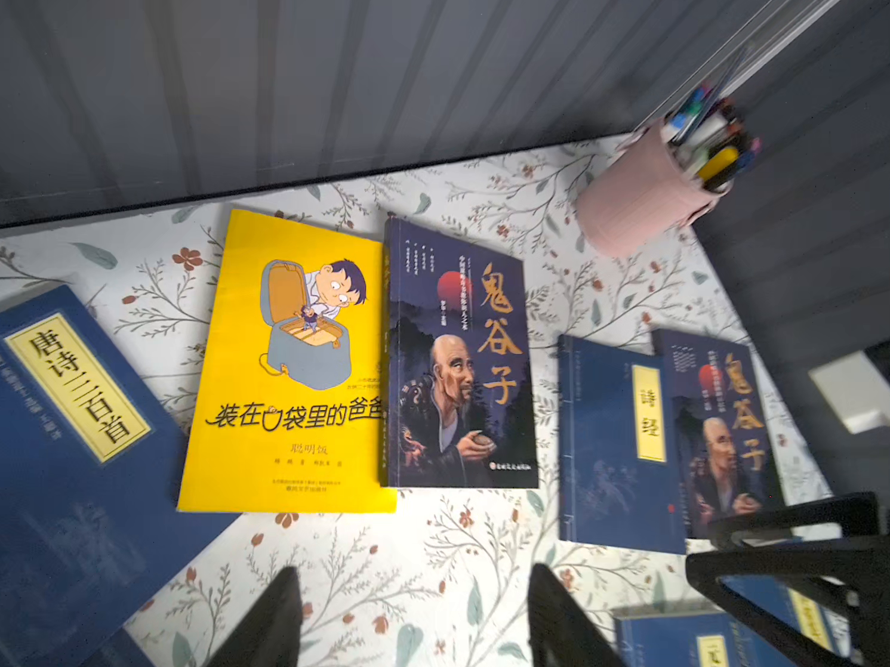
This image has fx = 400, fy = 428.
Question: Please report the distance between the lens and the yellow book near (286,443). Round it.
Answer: About 11in.

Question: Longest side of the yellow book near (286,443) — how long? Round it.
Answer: About 8in.

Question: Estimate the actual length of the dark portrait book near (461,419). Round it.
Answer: About 8in.

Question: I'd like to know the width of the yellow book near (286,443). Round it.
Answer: About 5in.

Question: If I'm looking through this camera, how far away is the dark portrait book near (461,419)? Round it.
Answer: About 13in.

